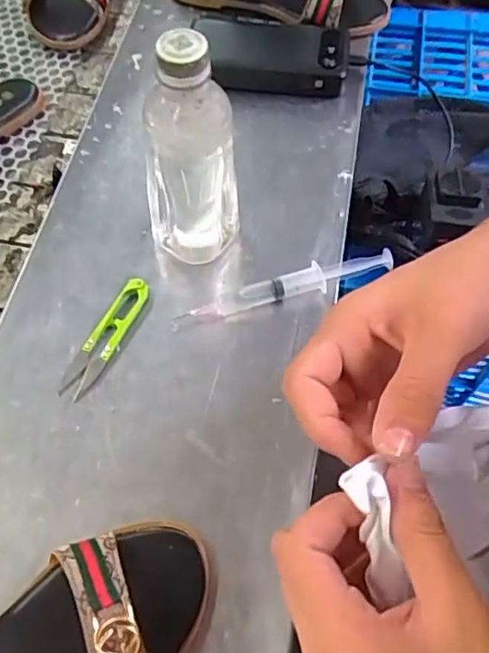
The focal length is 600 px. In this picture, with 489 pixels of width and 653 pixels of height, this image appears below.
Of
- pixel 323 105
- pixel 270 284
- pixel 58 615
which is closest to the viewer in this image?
pixel 58 615

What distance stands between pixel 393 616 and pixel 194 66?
283 mm

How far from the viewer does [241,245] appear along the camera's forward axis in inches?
18.64

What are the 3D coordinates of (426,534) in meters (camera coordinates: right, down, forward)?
(0.071, 0.081, 0.236)

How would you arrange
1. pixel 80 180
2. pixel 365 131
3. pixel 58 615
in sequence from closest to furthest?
1. pixel 58 615
2. pixel 80 180
3. pixel 365 131

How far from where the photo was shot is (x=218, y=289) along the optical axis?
459mm

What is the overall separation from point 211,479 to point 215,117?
0.227 m

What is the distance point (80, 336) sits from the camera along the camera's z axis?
43.2 cm

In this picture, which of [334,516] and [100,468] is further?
[100,468]

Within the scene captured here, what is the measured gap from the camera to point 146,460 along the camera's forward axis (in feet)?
1.288

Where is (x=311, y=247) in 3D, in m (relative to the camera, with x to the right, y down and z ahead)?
(0.054, -0.063, 0.478)

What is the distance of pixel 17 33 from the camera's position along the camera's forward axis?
0.642 meters

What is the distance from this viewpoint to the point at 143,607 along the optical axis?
0.342 m

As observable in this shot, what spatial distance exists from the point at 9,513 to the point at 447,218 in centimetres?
44.5

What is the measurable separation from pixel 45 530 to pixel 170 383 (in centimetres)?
12.5

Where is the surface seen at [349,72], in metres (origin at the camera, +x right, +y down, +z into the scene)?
(0.097, -0.233, 0.551)

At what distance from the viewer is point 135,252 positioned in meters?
0.475

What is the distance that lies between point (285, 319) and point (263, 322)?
17 mm

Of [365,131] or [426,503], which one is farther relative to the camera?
[365,131]

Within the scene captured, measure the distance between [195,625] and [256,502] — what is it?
0.078m

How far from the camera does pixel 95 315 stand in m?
0.443

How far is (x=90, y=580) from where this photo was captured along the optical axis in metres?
0.312
